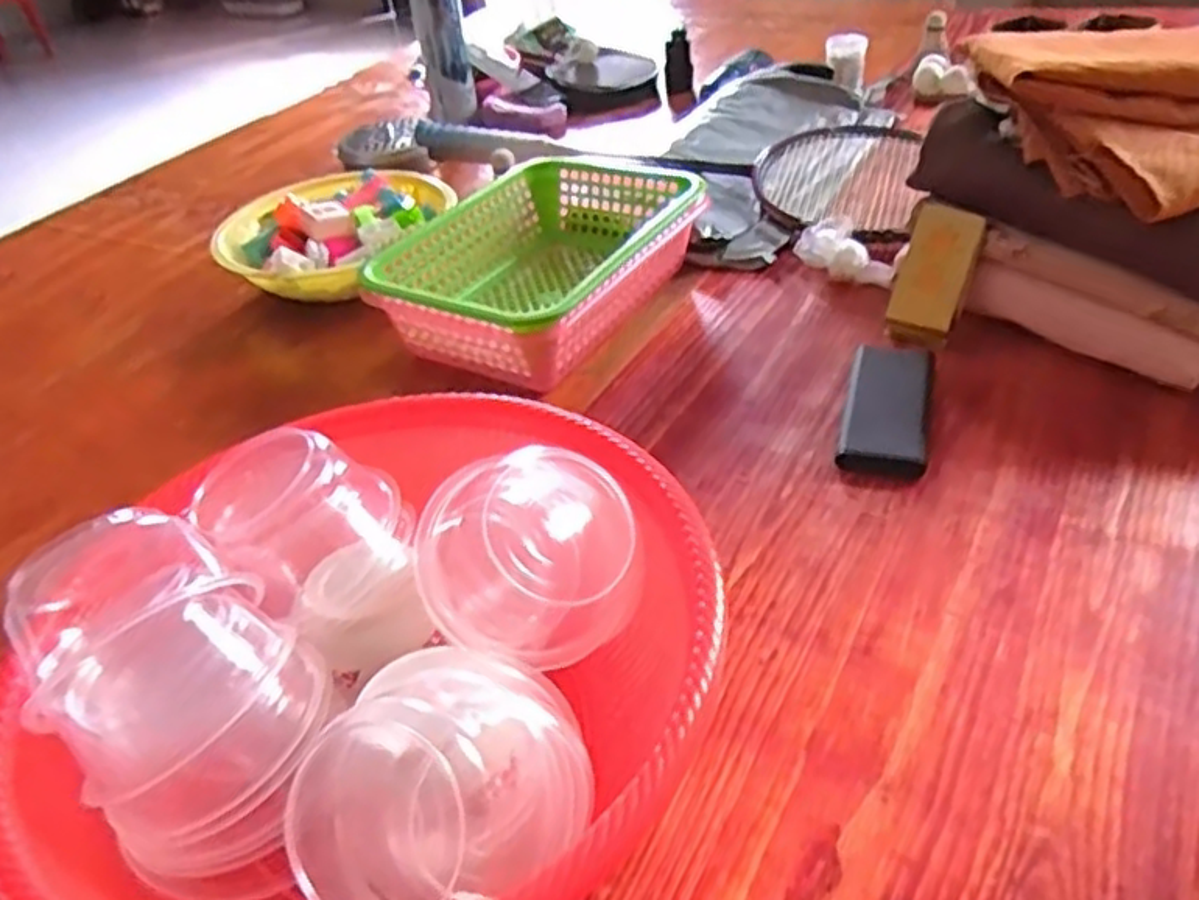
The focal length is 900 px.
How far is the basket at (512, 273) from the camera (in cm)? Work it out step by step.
Endpoints: (417, 355), (640, 163)
True size: about 28.5 cm
Apparent size = sqrt((640 - 417)^2 + (355 - 163)^2) = 294 px
Distance from the camera = focal length * true size / apparent size = 900 * 28.5 / 294 = 87.2 cm
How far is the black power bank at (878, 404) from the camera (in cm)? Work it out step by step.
Endpoints: (886, 346), (886, 476)
True size: about 10.1 cm
Apparent size = 476 - 346 = 130 px
Distance from the camera = focal length * true size / apparent size = 900 * 10.1 / 130 = 69.9 cm
